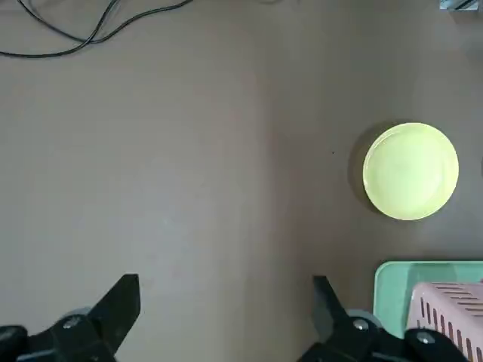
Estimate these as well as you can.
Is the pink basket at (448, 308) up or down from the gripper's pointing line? Down.
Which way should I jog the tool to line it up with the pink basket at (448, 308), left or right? Right.
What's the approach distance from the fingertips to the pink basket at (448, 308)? 228 millimeters.
